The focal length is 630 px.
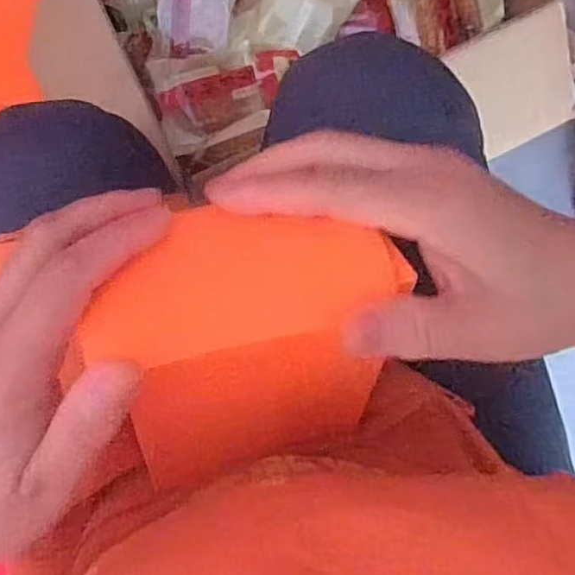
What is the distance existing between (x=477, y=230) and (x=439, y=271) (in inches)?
0.79

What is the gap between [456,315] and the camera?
9.58 inches

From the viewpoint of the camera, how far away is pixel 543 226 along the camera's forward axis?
25.1 cm

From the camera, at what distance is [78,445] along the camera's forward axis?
210 millimetres

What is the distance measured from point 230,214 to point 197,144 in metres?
0.414

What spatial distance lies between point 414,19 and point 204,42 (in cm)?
22.6

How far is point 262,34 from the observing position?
0.646 meters

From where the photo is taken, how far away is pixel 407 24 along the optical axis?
665 mm

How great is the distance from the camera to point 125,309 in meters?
0.226

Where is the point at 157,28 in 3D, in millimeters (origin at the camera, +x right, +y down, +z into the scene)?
(-149, -299, 664)

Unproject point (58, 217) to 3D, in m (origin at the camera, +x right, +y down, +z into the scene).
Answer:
(-0.091, -0.028, 0.233)

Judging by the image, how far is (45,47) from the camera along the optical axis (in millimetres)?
607

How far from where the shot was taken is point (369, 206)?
0.243 metres

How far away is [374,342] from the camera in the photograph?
0.226 m

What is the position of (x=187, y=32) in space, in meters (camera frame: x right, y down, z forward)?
(-0.113, -0.289, 0.658)
